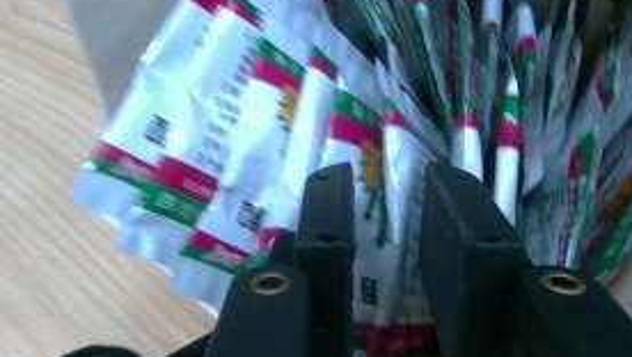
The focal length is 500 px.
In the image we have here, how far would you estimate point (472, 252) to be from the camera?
0.070 meters

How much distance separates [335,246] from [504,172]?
5.6cm

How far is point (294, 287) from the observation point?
0.069 m

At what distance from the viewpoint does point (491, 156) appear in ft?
0.379

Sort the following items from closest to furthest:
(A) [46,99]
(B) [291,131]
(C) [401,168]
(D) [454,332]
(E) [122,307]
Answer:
(D) [454,332]
(C) [401,168]
(B) [291,131]
(E) [122,307]
(A) [46,99]

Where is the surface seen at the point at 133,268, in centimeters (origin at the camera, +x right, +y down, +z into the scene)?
(-6.9, 3.5, 19.3)

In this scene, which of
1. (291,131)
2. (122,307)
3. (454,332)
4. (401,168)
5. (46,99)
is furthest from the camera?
(46,99)

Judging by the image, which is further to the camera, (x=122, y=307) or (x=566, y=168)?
(x=122, y=307)

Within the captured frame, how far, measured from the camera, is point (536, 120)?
116mm

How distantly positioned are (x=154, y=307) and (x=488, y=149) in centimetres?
13.2

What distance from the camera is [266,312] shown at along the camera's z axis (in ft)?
0.209

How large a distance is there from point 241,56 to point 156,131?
2.9cm

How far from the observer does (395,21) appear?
0.445ft

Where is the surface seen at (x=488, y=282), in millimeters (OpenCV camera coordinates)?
(25, 15, 72)

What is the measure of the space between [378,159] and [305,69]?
3.2 cm

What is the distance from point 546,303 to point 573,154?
6.0 cm

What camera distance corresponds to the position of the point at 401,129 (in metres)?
0.105

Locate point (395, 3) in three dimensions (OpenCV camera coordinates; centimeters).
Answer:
(2.2, -4.9, 14.0)

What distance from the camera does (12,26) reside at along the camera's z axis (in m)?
0.273

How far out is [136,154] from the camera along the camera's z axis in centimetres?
12.1

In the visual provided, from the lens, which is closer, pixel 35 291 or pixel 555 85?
pixel 555 85

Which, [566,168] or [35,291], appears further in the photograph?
[35,291]

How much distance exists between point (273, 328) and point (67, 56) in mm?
249
